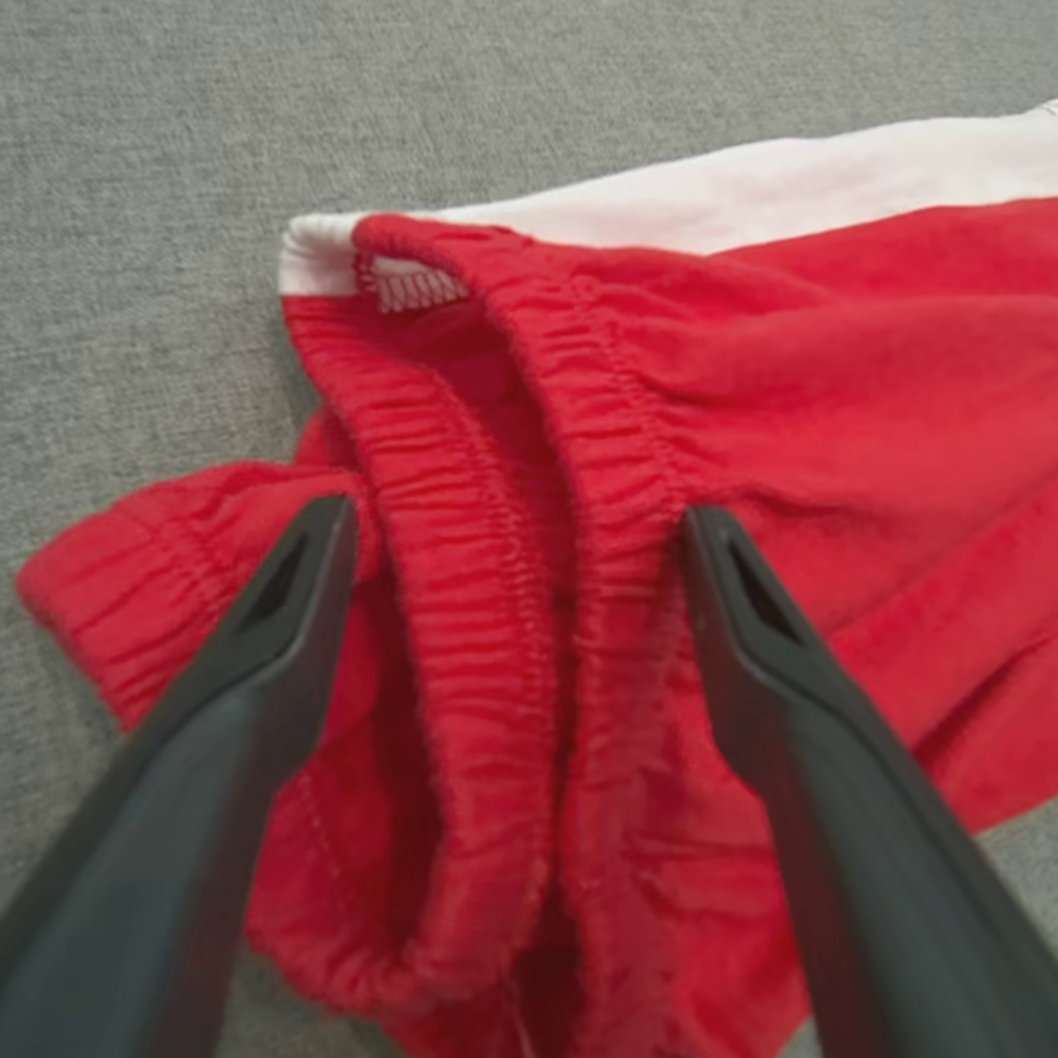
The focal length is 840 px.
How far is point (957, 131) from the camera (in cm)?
21.5
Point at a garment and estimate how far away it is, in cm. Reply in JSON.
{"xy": [854, 336], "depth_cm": 14.5}
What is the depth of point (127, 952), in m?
0.060
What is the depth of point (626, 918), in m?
0.108
